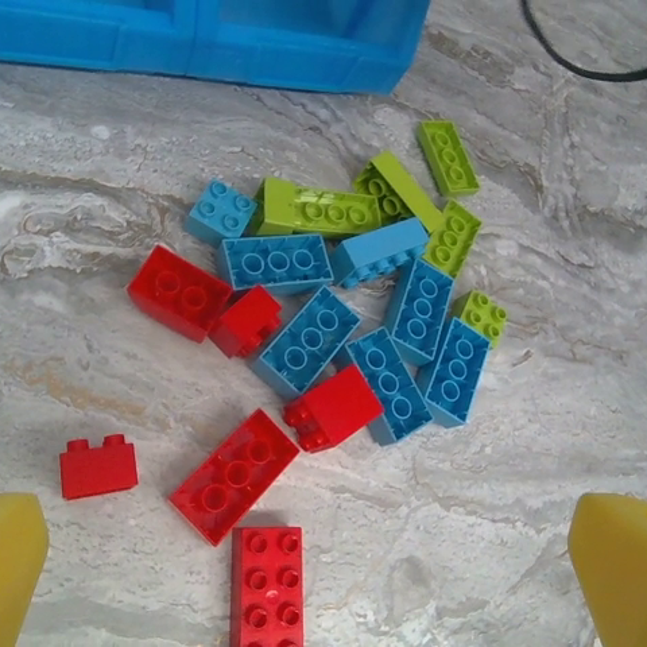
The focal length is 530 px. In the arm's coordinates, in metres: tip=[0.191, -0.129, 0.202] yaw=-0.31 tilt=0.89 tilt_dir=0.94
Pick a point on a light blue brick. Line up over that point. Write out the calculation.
Light blue brick: pixel (365, 256)
Where the gripper would land: (165, 532)
Gap right in the image ≈ 0.102 m
Gap up in the image ≈ 0.158 m
Image right, in the arm's axes = (cos(yaw), sin(yaw)) = (cos(-0.31), sin(-0.31)) = (0.952, -0.305)
Image up, in the arm's axes = (-sin(yaw), cos(yaw)) = (0.305, 0.952)
Move = gap right × image right + gap up × image up = 0.102 × (0.952, -0.305) + 0.158 × (0.305, 0.952) = (0.145, 0.119) m
New position = tip + move = (0.191, -0.129) + (0.145, 0.119) = (0.336, -0.010) m
Distance to move = √(0.145² + 0.119²) = 0.188 m
Lined up already (within 0.02 m)? 0.188 ≥ 0.02, so no
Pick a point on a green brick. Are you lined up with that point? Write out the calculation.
Green brick: pixel (446, 155)
Where the gripper would land: (165, 532)
Gap right in the image ≈ 0.190 m
Gap up in the image ≈ 0.277 m
Image right, in the arm's axes = (cos(yaw), sin(yaw)) = (cos(-0.31), sin(-0.31)) = (0.952, -0.305)
Image up, in the arm's axes = (-sin(yaw), cos(yaw)) = (0.305, 0.952)
Move = gap right × image right + gap up × image up = 0.190 × (0.952, -0.305) + 0.277 × (0.305, 0.952) = (0.265, 0.206) m
New position = tip + move = (0.191, -0.129) + (0.265, 0.206) = (0.456, 0.077) m
Distance to move = √(0.265² + 0.206²) = 0.336 m
Lined up (within 0.02 m)? 0.336 ≥ 0.02, so no
